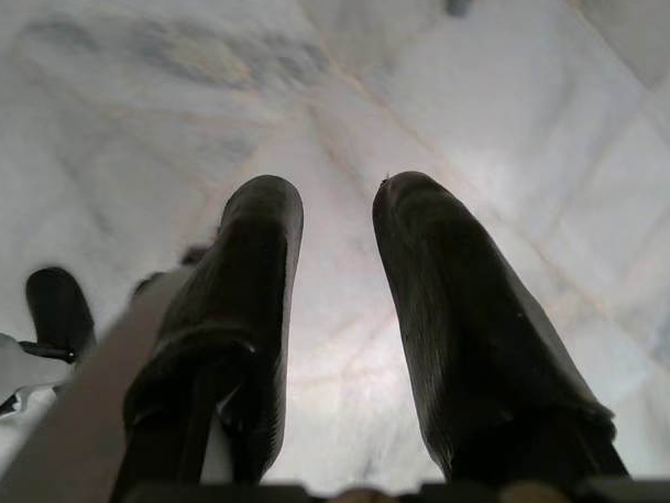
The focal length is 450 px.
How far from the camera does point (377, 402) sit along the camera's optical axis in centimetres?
65.2

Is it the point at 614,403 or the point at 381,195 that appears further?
the point at 614,403

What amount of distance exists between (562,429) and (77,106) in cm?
64.5

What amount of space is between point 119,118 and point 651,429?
3.055 ft

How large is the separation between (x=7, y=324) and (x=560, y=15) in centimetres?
85.8

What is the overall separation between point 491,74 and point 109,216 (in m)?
0.55

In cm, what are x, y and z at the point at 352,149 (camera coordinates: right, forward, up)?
(2.4, 60.2, 13.9)

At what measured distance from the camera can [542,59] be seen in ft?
2.03

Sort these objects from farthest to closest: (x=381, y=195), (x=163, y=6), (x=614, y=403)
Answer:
(x=614, y=403) > (x=163, y=6) > (x=381, y=195)

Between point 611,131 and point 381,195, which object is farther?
point 611,131

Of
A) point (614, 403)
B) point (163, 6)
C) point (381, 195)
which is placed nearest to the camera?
point (381, 195)

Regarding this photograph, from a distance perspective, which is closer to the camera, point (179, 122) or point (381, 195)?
point (381, 195)

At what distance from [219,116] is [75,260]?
0.885 feet

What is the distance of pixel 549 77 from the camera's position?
0.62 meters

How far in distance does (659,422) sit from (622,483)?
862 millimetres

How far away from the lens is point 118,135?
1.867 ft

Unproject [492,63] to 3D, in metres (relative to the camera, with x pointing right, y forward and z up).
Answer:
(0.216, 0.609, 0.259)

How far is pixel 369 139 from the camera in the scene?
603 millimetres

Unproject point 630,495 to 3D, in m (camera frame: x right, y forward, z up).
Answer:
(0.041, 0.062, -0.034)

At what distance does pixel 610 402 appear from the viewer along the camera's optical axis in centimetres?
71.5

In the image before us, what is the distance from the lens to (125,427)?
0.273 ft

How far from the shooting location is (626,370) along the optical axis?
712 mm

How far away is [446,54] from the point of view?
60.0cm
